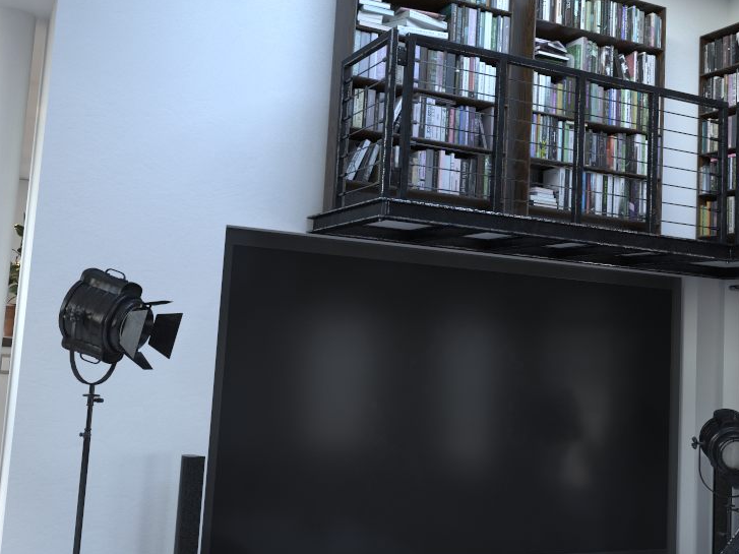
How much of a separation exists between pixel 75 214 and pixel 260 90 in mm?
1222

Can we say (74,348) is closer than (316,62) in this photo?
Yes

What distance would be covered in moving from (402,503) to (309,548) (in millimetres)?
617

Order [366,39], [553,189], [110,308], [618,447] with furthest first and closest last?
[618,447]
[553,189]
[366,39]
[110,308]

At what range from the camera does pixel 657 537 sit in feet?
20.3

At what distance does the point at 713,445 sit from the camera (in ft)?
17.4

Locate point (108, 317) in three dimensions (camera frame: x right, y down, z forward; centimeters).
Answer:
(-111, 17, 382)

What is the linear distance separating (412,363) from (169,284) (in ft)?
5.15

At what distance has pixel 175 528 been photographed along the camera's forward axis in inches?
185

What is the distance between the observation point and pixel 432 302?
5.52 m

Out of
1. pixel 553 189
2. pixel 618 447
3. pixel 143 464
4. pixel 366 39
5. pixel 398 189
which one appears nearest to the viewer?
pixel 398 189

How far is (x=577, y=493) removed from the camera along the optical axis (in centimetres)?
593

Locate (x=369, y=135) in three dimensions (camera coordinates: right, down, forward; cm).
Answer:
(0, -80, 504)

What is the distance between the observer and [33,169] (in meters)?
4.94

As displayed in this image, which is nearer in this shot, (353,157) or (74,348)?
(74,348)

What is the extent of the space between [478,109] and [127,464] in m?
2.84

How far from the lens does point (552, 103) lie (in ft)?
18.0

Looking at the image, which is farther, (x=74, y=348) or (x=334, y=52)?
(x=334, y=52)

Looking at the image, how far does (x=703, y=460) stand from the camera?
6244mm

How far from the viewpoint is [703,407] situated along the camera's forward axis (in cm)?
627

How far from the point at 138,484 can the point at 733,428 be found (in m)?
3.35

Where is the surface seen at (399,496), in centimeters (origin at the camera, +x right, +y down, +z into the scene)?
(18, 129, 538)

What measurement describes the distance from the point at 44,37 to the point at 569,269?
11.8ft
